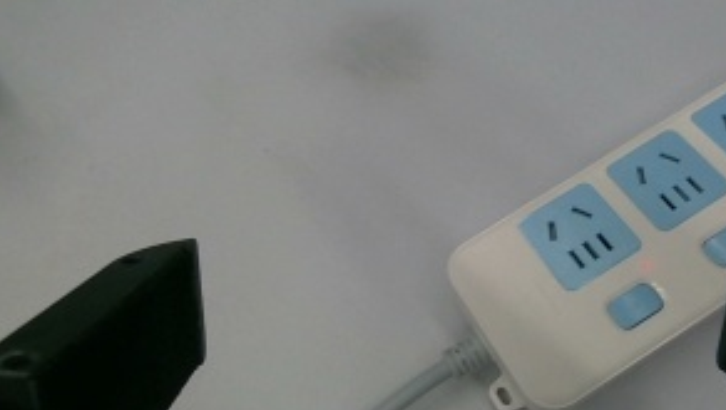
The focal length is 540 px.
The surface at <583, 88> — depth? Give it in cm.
25.7 centimetres
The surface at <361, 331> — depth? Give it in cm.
22.9 centimetres
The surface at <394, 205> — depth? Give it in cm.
25.2 centimetres
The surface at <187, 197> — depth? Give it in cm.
28.4 centimetres
